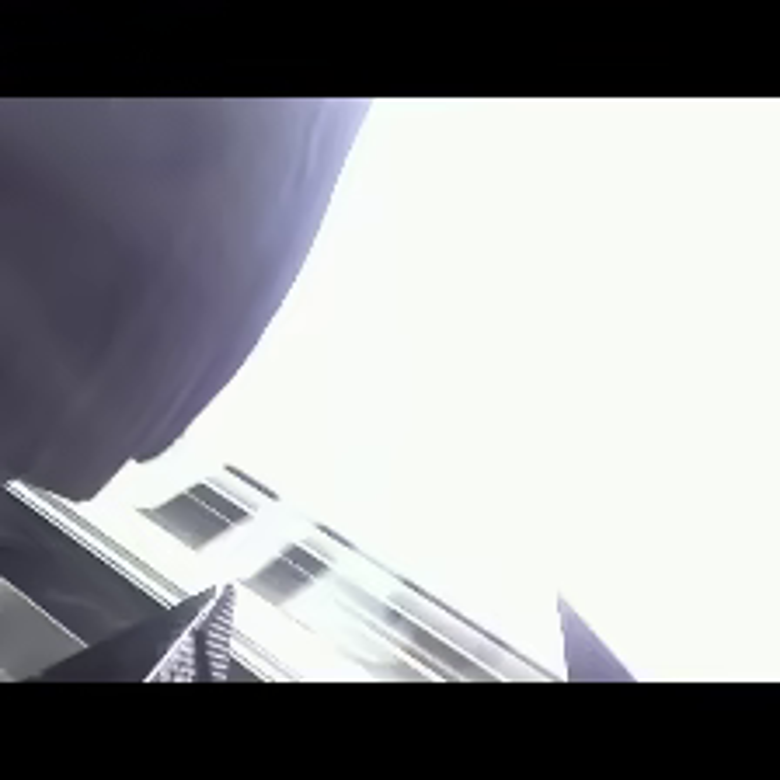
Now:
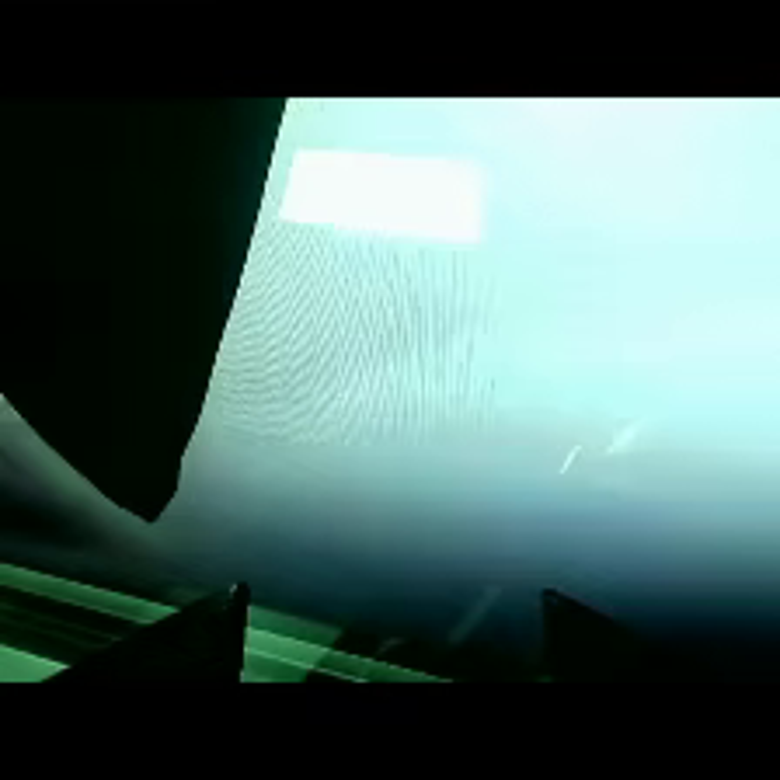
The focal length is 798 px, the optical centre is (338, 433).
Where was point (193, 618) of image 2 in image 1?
on the gripper
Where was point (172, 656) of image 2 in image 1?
on the gripper
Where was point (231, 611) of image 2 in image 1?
on the gripper
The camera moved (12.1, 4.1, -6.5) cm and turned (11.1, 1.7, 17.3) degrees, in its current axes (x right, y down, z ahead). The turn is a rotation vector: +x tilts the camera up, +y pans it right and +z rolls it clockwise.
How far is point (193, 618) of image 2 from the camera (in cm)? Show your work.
In image 1: it moves with the camera, so can't triangulate
Depth by eye ~ 16.6 cm
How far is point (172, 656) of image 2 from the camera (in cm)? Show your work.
In image 1: it moves with the camera, so can't triangulate
Depth by eye ~ 14.7 cm
